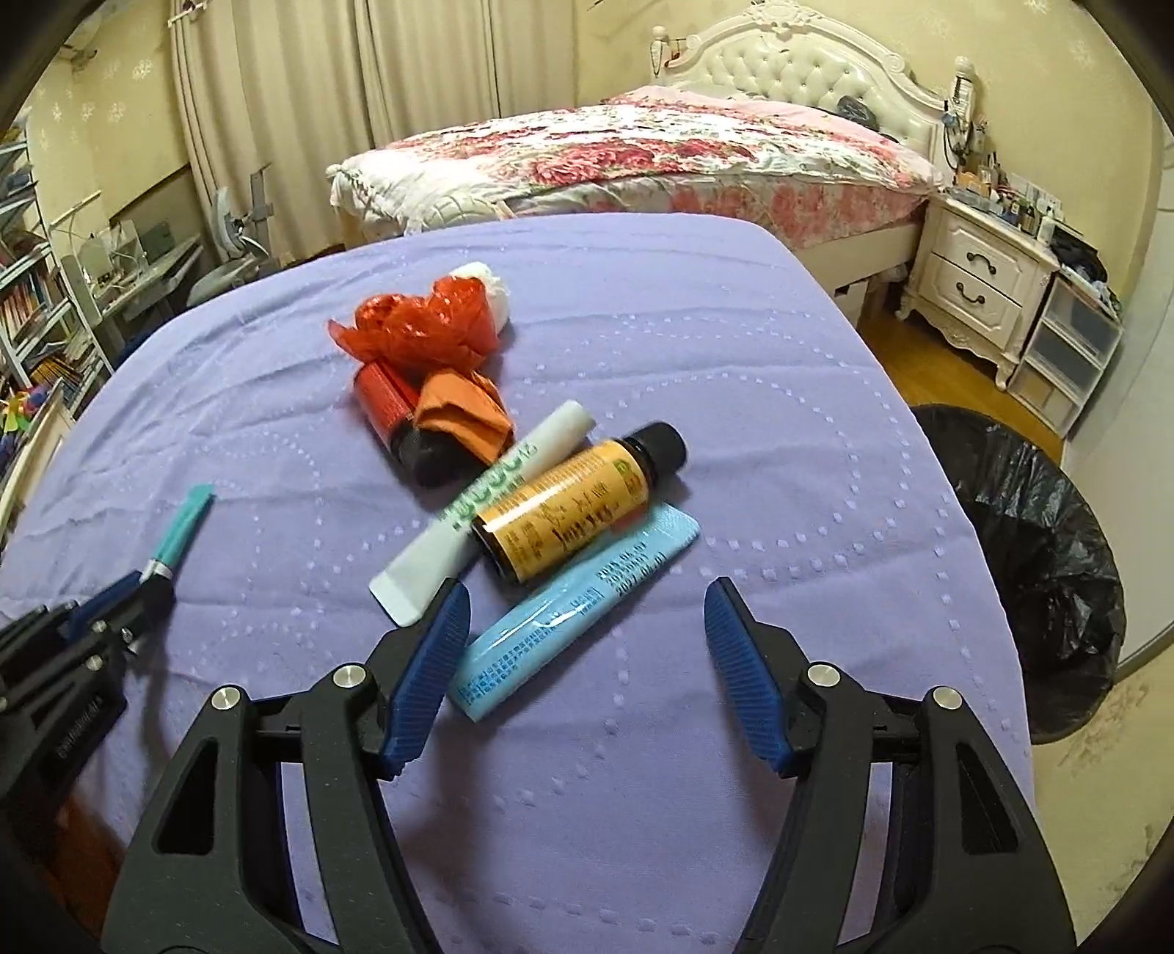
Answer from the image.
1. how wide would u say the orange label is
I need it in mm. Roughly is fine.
24 millimetres
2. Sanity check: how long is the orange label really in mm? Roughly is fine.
48 millimetres
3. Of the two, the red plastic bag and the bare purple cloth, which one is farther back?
the red plastic bag
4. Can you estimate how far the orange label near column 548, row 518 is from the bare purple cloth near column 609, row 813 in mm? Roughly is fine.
82 millimetres
